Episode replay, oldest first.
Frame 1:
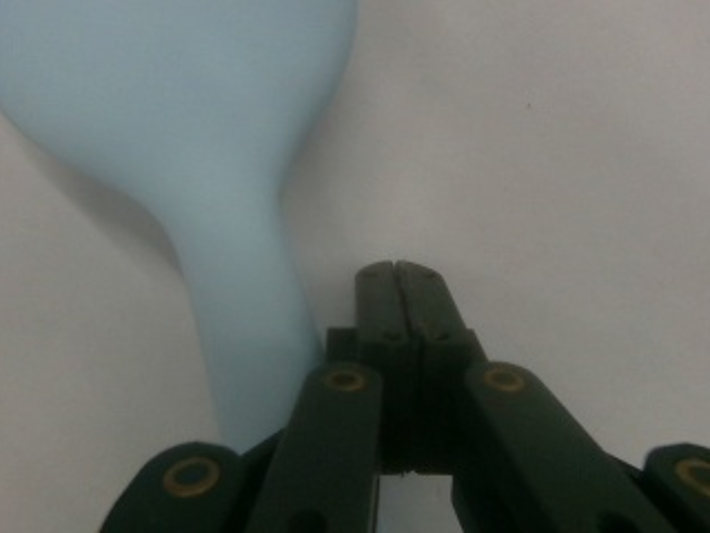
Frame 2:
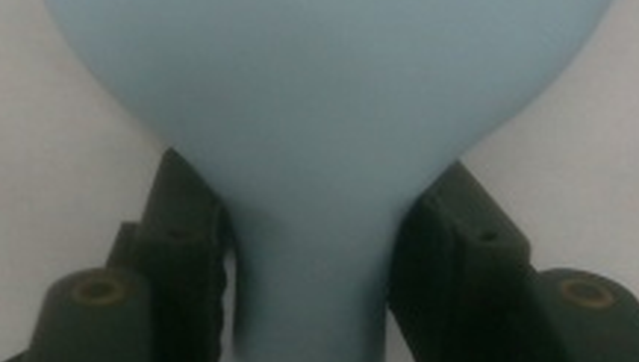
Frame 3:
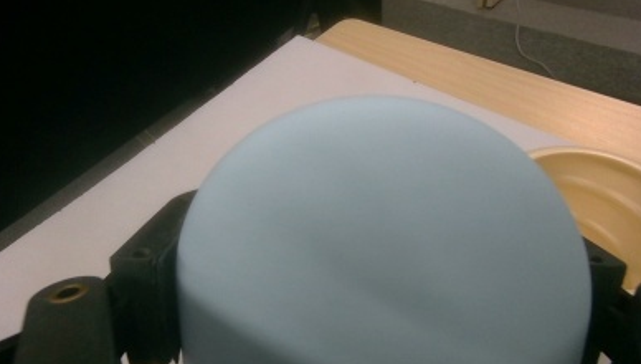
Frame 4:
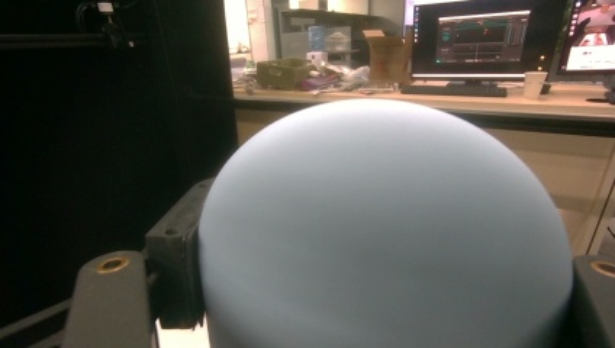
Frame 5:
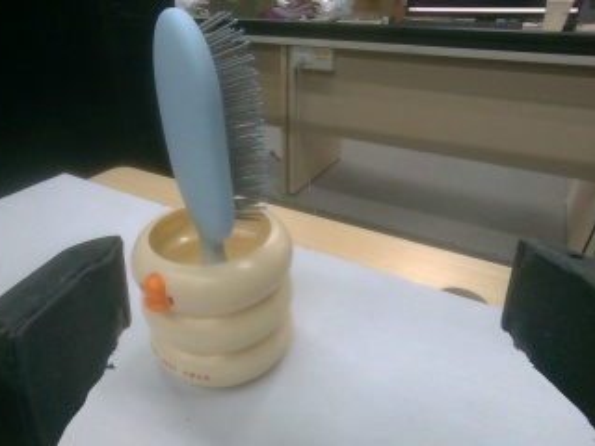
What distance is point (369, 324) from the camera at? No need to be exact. 0.32 metres
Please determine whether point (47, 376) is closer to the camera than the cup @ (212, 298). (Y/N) Y
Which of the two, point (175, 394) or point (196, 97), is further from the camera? point (175, 394)
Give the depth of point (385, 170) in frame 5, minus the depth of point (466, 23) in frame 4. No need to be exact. 0.81 metres
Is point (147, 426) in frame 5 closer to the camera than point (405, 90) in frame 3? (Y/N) Y
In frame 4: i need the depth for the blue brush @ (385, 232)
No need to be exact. 0.06 metres
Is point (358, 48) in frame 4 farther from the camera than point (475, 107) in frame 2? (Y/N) Y
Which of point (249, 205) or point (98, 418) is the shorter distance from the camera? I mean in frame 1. point (249, 205)
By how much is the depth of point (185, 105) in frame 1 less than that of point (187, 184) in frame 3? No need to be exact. 0.31 metres
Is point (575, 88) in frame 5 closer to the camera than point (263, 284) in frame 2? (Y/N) N
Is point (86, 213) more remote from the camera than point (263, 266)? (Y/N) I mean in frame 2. Y
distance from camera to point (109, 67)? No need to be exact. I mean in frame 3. 0.78 metres
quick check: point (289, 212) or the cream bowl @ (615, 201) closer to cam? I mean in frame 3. point (289, 212)
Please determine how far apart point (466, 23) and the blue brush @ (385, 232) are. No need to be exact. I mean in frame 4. 1.73 metres
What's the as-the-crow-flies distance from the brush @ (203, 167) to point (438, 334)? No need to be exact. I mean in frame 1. 0.04 metres
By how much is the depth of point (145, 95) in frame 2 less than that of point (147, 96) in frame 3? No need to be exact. 0.81 metres
